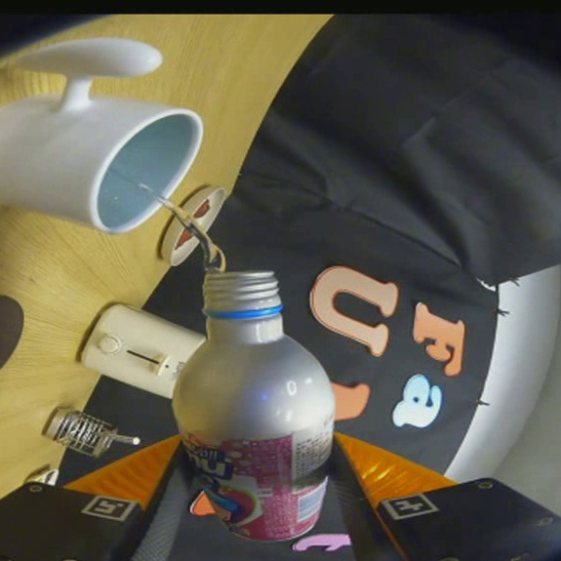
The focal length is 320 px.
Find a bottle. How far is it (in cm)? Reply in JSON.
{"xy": [254, 394], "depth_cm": 10.0}
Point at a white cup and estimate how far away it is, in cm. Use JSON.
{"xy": [71, 155], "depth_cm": 8.4}
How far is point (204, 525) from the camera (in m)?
0.69
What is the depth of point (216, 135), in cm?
41.2
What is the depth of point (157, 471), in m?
0.10
